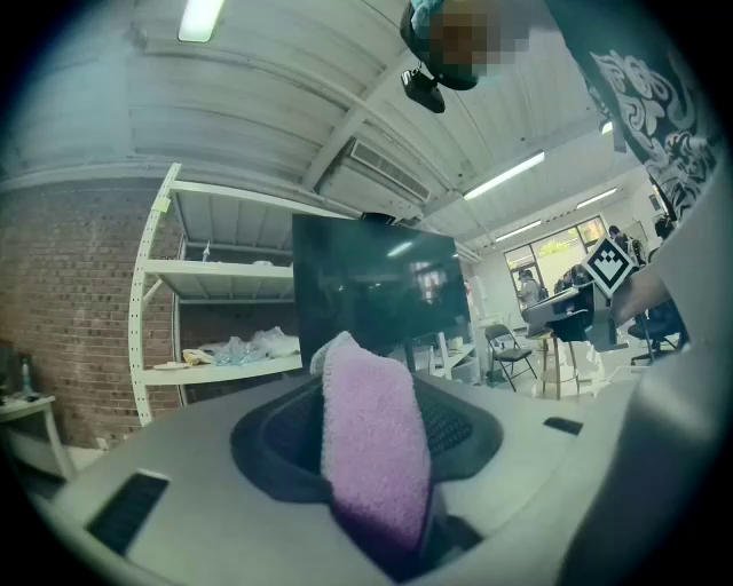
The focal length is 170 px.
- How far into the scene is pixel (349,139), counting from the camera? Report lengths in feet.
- 4.6 feet
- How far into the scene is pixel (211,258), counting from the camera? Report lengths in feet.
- 3.5 feet
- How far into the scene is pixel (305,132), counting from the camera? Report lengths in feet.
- 4.3 feet
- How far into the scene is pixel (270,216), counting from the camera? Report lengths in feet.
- 3.2 feet
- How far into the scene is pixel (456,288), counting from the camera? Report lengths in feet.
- 4.1 feet
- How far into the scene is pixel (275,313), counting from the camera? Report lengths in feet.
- 4.4 feet
